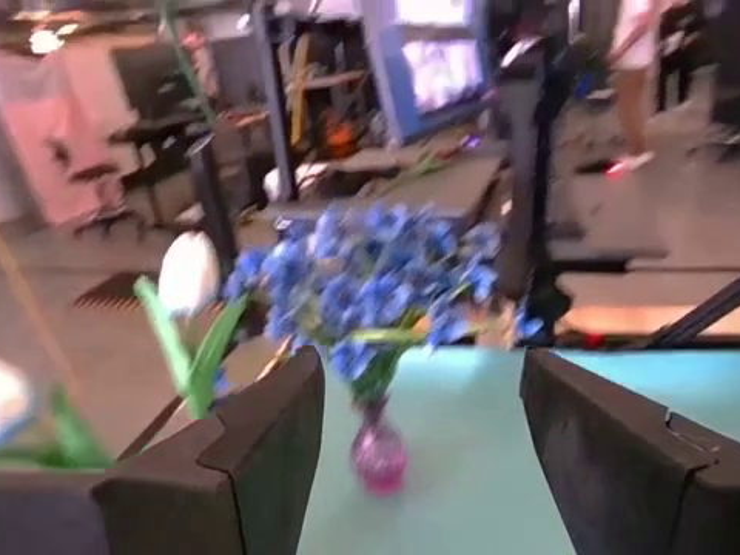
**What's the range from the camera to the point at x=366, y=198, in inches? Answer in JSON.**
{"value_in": 41.7}

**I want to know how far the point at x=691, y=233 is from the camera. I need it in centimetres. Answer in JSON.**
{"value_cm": 309.1}

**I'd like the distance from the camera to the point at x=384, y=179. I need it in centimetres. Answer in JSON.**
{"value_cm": 116.9}

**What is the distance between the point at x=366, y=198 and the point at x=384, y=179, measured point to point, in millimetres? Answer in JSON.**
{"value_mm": 133}

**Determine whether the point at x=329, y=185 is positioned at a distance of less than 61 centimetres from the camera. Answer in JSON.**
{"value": false}

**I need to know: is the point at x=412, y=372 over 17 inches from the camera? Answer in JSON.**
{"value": true}

